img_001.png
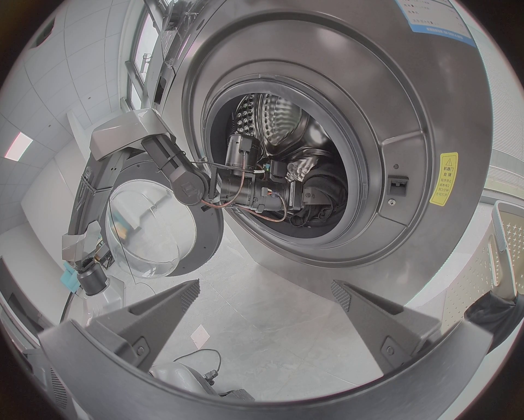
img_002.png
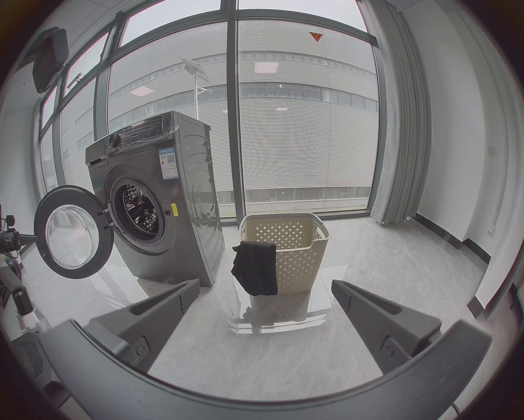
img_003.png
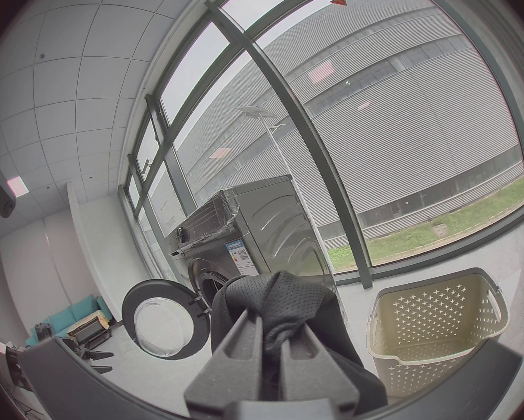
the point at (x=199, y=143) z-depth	152 cm
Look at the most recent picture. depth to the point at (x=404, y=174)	69 cm
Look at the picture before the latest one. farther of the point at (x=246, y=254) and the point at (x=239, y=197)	The point at (x=239, y=197)
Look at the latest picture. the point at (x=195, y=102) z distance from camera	134 cm
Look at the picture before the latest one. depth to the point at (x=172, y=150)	41 cm
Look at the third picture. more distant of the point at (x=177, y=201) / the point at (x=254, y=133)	The point at (x=177, y=201)
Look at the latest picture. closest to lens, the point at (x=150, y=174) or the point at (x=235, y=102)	The point at (x=235, y=102)
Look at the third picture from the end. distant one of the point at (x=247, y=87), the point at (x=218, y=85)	The point at (x=218, y=85)
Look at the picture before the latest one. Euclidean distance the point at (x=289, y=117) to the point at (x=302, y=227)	91 cm
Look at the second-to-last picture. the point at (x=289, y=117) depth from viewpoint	105 cm
